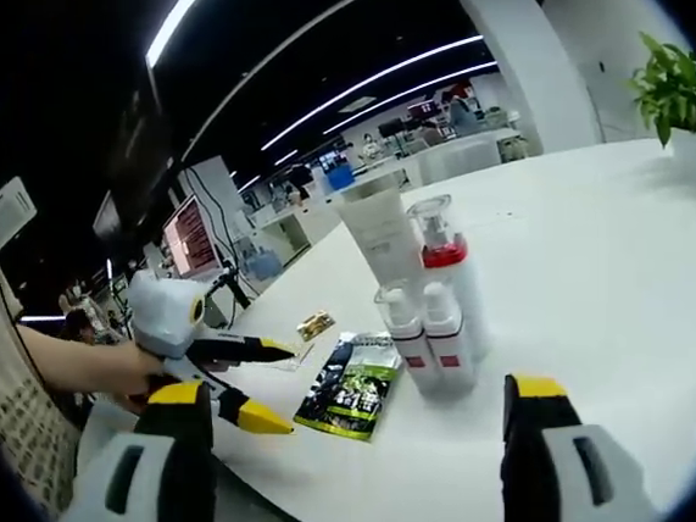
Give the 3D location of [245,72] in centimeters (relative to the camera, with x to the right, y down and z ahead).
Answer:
(-129.5, -235.8, 236.9)

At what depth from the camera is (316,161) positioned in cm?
539.7

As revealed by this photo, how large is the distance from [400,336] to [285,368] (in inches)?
9.87

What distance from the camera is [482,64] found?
3.506 meters

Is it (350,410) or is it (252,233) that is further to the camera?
(252,233)

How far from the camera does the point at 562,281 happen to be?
0.242m

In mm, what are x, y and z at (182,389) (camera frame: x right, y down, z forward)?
(-71, 54, 82)

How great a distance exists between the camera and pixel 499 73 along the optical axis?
349.4cm

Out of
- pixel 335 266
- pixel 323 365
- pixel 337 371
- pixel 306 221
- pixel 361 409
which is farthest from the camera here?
pixel 306 221

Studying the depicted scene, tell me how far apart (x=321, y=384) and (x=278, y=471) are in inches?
5.09

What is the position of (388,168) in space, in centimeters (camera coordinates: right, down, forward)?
(45.1, -105.0, 276.1)

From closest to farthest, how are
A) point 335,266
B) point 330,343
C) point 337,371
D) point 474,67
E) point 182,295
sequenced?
point 182,295, point 337,371, point 330,343, point 335,266, point 474,67

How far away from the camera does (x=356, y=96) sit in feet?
15.594

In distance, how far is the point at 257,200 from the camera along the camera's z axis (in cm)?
532.8

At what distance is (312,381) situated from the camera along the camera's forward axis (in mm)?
320

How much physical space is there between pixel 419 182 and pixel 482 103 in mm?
3684

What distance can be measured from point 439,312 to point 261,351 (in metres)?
0.213

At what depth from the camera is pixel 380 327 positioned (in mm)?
363

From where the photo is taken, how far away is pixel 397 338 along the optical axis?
0.657 ft

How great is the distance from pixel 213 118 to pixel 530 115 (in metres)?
4.098

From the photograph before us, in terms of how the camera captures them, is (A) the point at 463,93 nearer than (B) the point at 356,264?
No

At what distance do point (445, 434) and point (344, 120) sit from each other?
5.988 metres

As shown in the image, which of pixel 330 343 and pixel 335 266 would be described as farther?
pixel 335 266
